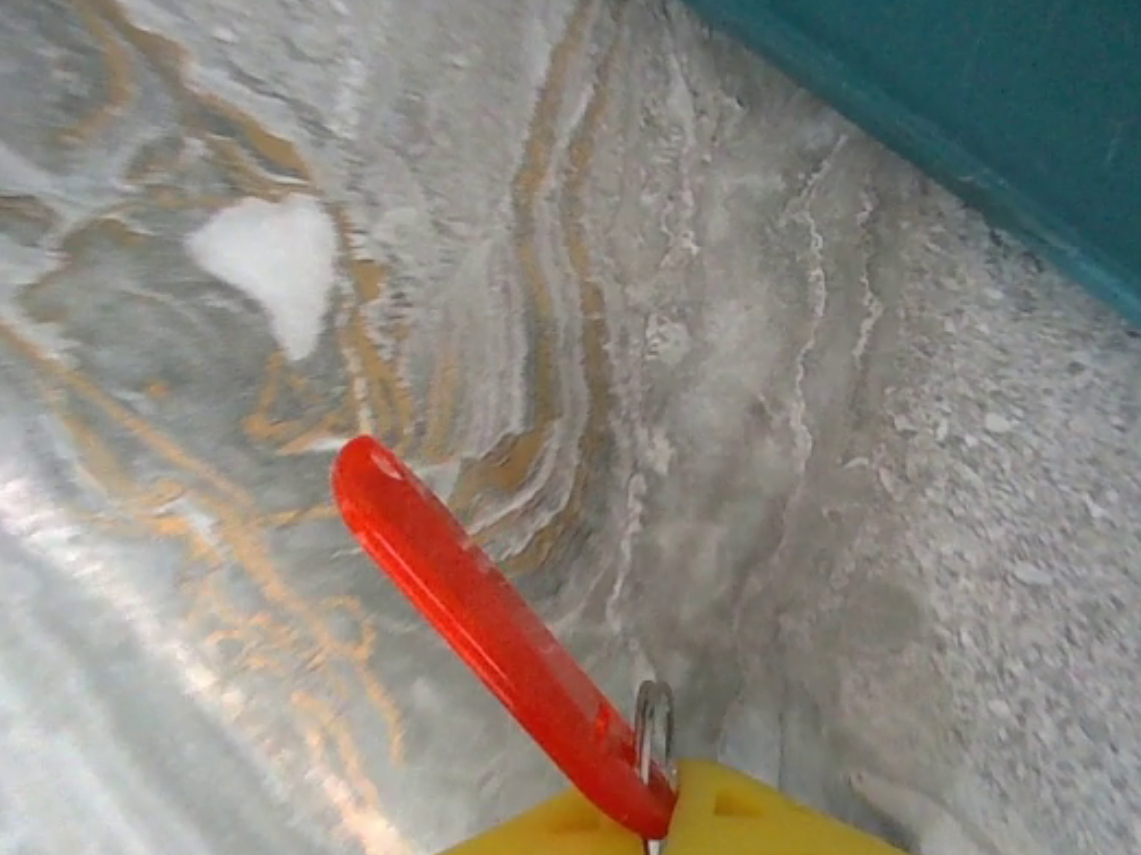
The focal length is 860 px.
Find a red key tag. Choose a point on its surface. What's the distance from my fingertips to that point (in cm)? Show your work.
Where the fingertips would meet: at (651, 814), depth ≈ 9.3 cm
Red key tag: at (400, 522), depth ≈ 7.4 cm
Forward = object depth − fingertip depth = 7.4 − 9.3 = -1.9 cm
Right of the fingertips ≈ -2.2 cm
Down from the fingertips ≈ -3.3 cm
Distance = √(forward² + right² + down²) = √((-1.9)² + (-2.2)² + (-3.3)²) = 4.4 cm
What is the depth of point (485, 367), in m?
0.117
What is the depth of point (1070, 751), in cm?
12.7
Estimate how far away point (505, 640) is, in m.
0.075
